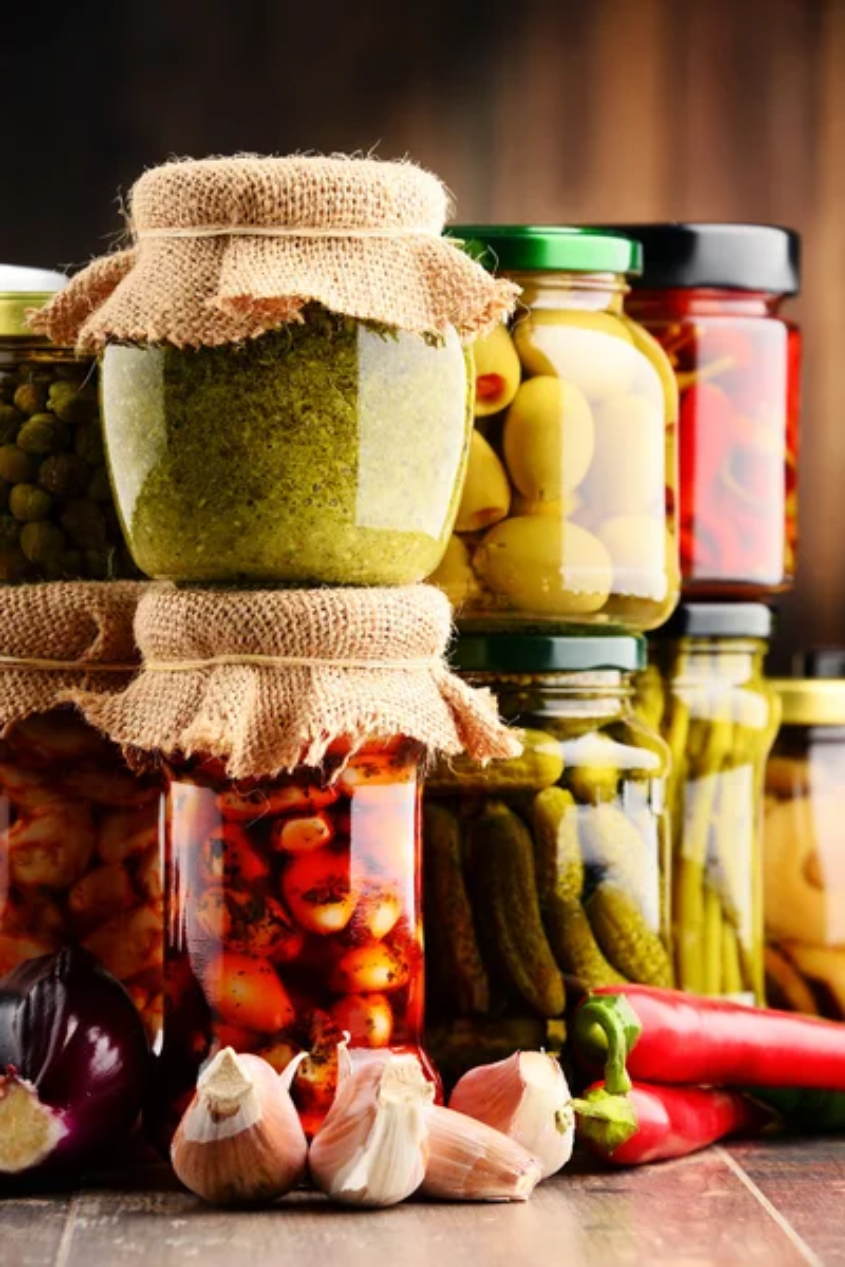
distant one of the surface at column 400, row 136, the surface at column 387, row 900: The surface at column 400, row 136.
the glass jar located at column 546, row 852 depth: 987 millimeters.
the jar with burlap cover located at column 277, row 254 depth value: 896 millimeters.
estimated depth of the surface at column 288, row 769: 901 millimeters.
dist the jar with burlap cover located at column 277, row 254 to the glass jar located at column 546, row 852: 198 millimeters.
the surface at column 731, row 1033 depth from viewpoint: 978 millimeters.
